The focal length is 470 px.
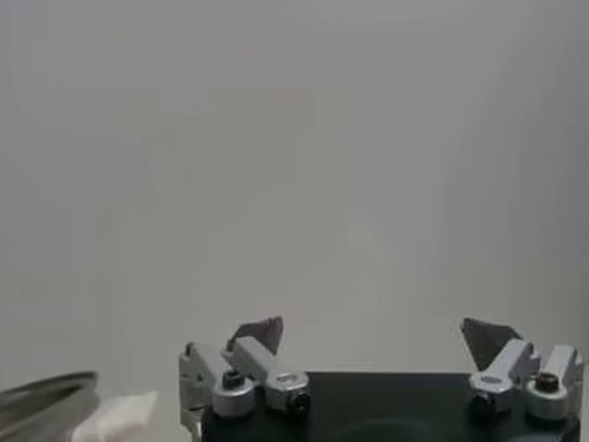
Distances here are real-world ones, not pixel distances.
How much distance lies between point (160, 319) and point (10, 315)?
195mm

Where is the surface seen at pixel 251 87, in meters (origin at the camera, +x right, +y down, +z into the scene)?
(-0.057, -0.185, 0.664)

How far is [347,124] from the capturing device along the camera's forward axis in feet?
2.157

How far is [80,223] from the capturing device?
669mm

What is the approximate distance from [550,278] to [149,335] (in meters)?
0.565

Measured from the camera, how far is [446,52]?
65.6 centimetres

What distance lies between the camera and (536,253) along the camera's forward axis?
64.5cm

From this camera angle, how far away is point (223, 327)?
0.655m

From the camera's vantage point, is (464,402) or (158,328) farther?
(158,328)

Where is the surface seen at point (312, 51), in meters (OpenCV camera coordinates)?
(0.027, -0.238, 0.662)

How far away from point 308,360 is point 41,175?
436 mm

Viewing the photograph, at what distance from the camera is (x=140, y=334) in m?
0.659

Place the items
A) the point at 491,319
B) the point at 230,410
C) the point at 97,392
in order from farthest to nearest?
the point at 491,319 > the point at 97,392 > the point at 230,410

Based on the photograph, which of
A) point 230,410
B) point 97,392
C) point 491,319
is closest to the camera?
point 230,410

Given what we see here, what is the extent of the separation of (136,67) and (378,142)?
34.8 cm

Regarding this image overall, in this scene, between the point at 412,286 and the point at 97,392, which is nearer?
the point at 97,392

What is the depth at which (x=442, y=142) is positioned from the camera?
2.142 feet

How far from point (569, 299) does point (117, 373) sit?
0.636m

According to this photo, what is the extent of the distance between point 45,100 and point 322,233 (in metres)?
0.414

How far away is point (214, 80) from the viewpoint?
66.6 centimetres

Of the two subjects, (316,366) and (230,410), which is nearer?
(230,410)

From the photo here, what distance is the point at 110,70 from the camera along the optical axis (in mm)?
673

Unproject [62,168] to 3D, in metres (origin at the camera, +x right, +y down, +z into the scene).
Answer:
(-0.308, -0.071, 0.673)
